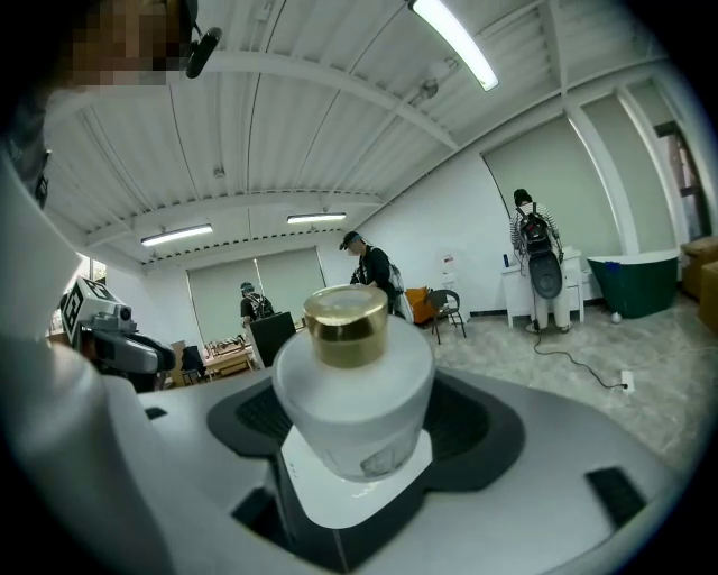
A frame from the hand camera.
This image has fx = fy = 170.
**More than 3 ft between the camera and point column 416, row 154?**
Yes.

**More than 20 ft between the camera and point column 445, row 283?**
No.

**More than 8 ft between the camera and point column 283, row 264?**
Yes.

**More than 18 ft between the camera and point column 423, row 180?**
No.

**More than 37 ft between the camera and point column 313, row 272?**
No.

**More than 13 ft between the camera and point column 425, row 149?**
No.

